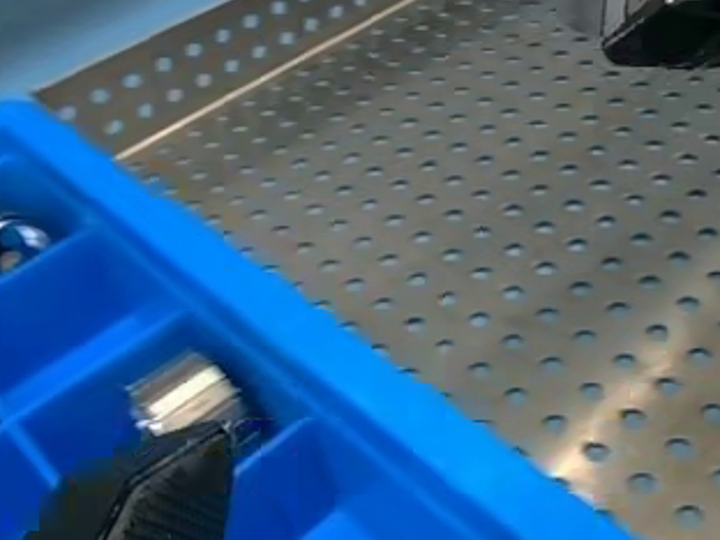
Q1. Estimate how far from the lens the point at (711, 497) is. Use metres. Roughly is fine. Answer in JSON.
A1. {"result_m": 0.25}

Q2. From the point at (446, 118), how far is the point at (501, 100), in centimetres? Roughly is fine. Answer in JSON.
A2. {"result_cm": 3}

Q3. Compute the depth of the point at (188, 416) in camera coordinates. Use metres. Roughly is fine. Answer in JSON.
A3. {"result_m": 0.25}

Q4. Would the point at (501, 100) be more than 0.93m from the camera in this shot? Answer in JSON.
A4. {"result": false}

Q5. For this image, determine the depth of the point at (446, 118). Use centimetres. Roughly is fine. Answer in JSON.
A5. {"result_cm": 42}

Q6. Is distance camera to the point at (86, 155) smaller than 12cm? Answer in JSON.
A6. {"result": false}

